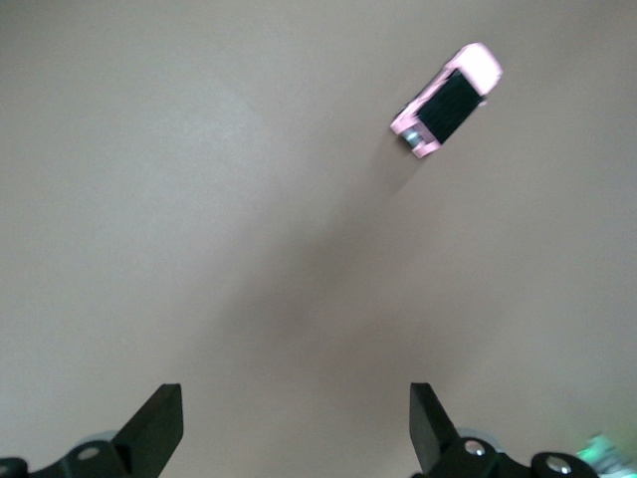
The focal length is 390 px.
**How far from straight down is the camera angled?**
about 11 deg

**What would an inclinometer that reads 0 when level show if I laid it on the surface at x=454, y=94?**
about 7 deg

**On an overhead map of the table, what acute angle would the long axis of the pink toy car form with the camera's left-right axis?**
about 46 deg

